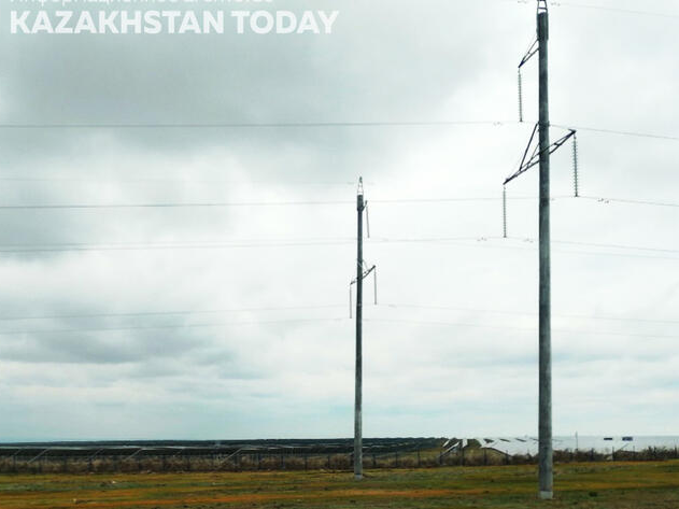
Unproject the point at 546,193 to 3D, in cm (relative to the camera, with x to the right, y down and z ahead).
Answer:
(771, -229, 3303)

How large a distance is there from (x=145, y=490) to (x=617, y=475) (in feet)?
86.7

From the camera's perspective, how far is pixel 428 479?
49.2m

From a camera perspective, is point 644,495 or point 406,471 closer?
point 644,495

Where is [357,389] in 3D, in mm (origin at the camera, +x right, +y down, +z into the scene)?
(1021, 7519, 49359)

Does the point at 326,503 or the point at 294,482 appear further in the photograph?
the point at 294,482

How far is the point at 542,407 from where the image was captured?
31602 mm

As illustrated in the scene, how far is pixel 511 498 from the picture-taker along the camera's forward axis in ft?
109

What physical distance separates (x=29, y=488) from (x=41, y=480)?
796 cm

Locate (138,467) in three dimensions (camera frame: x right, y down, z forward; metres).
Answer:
(-15.78, 16.71, 69.07)

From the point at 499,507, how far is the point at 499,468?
34747 millimetres

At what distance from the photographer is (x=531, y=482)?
44.4 m

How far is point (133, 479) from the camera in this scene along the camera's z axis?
5448 cm

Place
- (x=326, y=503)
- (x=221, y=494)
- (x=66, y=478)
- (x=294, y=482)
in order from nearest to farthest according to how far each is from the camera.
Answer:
(x=326, y=503), (x=221, y=494), (x=294, y=482), (x=66, y=478)

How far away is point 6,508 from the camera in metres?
33.4

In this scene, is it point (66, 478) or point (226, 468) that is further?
point (226, 468)

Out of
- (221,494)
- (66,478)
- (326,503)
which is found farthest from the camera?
(66,478)

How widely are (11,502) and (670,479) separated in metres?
32.2

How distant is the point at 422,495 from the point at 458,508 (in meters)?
6.61

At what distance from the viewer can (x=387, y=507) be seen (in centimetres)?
3021

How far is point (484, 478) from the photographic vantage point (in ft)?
163

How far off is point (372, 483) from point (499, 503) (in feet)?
47.9

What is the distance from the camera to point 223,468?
68524mm
